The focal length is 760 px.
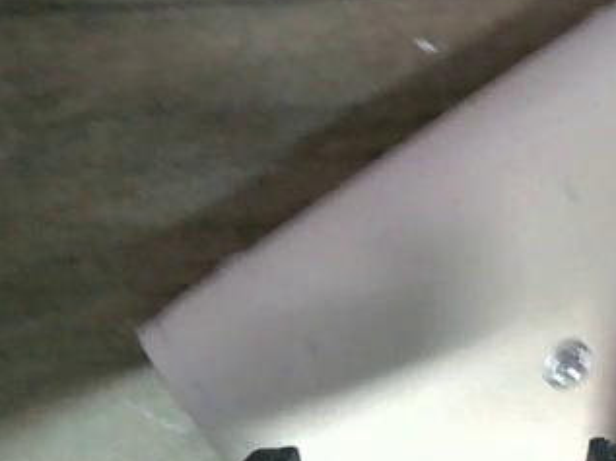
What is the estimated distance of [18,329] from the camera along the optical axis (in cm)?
11.2

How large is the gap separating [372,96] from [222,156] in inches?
0.98

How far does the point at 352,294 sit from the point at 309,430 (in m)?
0.02

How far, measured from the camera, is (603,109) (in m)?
0.11

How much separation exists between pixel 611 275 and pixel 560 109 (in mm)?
29

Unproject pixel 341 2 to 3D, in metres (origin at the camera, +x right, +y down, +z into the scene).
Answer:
(0.005, -0.034, 0.113)

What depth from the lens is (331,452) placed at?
0.11 metres

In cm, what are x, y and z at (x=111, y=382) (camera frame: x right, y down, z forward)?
(-2.8, 2.2, 11.8)

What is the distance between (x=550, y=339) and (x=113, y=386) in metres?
0.07

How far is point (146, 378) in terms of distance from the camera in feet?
0.39

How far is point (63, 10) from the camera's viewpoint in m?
0.10

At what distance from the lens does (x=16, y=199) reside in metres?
0.11

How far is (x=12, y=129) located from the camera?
0.342 ft

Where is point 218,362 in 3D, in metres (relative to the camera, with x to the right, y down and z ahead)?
(-0.011, 0.017, 0.104)

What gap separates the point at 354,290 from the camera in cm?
10.7

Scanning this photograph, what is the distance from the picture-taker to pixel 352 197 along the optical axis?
111 mm

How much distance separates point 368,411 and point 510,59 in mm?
63

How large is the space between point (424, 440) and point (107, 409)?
47 mm
